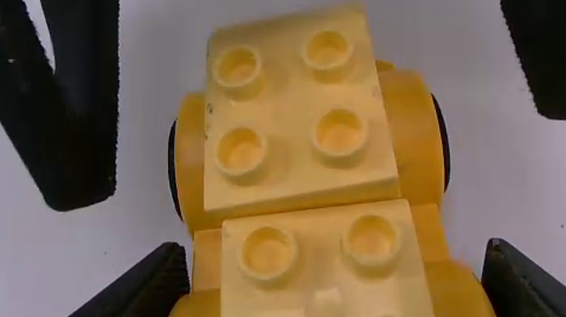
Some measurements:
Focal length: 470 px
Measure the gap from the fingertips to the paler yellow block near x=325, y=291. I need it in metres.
0.024

